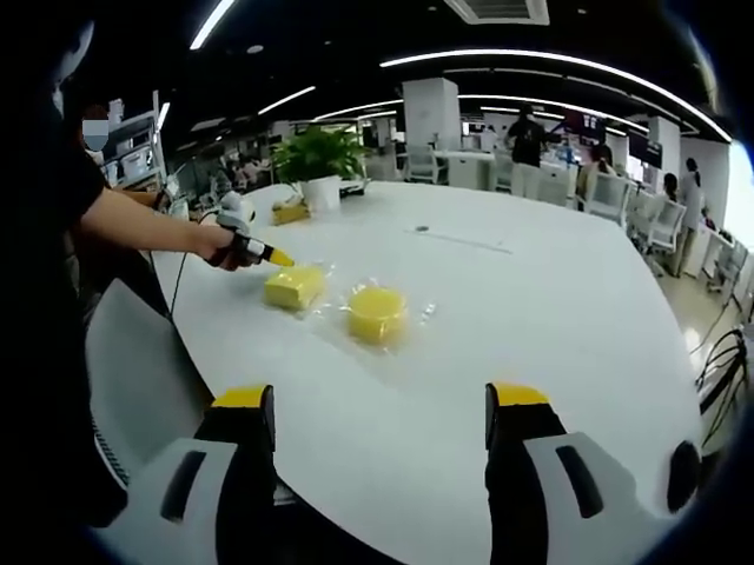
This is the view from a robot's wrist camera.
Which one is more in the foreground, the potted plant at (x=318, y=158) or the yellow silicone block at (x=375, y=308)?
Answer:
yellow silicone block
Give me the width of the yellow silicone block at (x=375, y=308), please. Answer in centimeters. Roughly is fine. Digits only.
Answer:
7
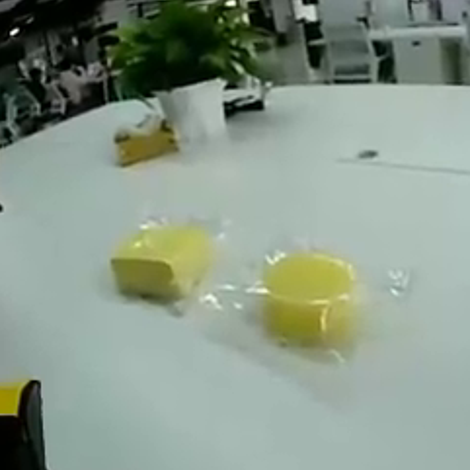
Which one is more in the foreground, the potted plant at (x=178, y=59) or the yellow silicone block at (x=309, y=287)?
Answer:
yellow silicone block
